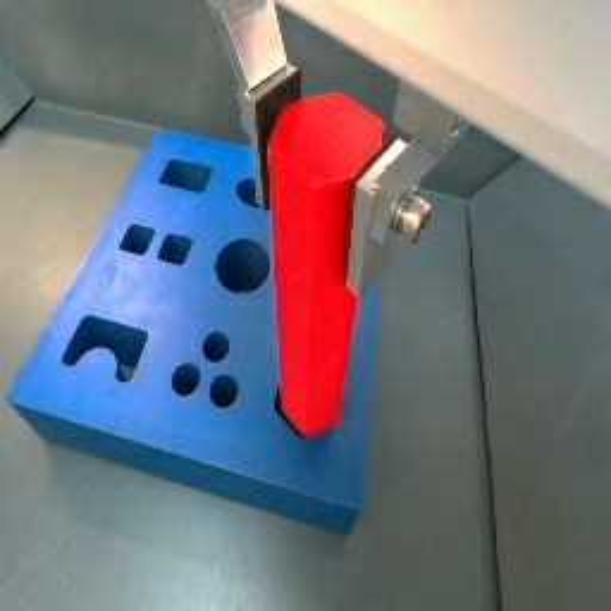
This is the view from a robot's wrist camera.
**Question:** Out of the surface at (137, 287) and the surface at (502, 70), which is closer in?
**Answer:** the surface at (502, 70)

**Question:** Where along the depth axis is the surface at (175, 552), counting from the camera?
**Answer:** 9.5 inches

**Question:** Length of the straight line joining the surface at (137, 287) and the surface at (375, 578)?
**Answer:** 8.9 inches

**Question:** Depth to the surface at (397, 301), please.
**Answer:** 13.7 inches

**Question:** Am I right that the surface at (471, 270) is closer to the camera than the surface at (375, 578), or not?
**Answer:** no

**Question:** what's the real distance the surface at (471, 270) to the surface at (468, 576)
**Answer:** 8.4 inches

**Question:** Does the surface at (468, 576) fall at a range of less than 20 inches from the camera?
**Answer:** yes

